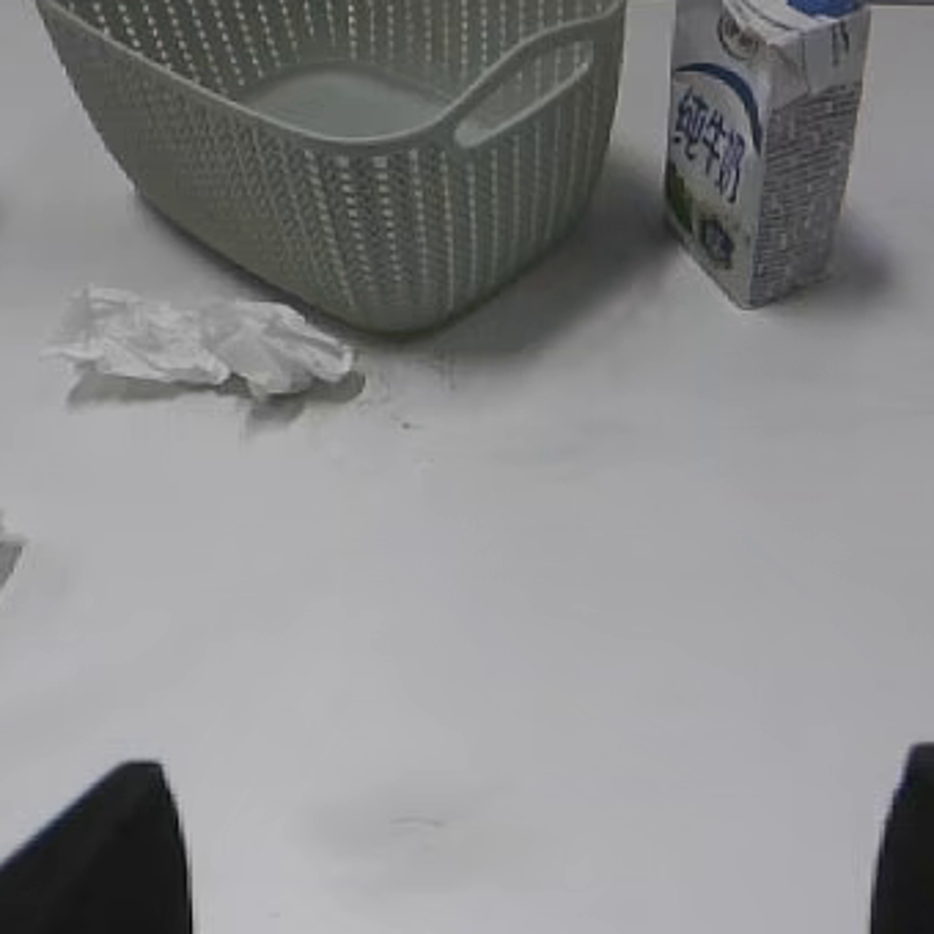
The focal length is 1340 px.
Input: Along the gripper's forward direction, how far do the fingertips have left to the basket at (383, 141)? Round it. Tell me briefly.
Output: Looking down the gripper's axis, the fingertips are behind the basket at (383, 141) by 33cm.
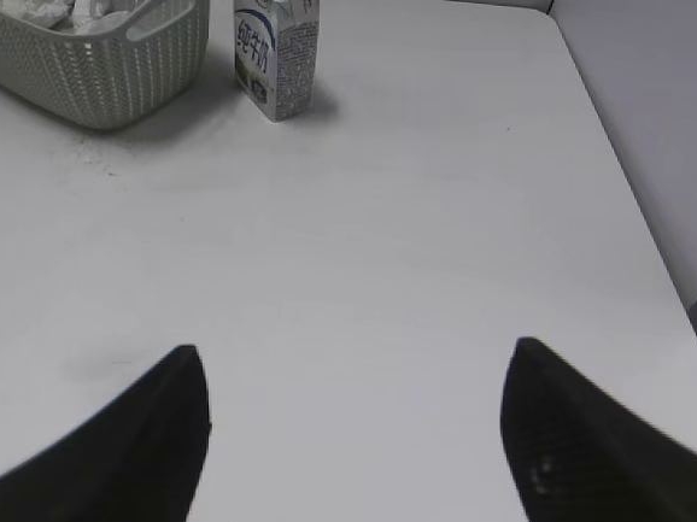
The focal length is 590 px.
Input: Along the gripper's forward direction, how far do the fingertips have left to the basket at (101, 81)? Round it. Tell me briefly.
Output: Looking down the gripper's axis, the fingertips are behind the basket at (101, 81) by 32cm.
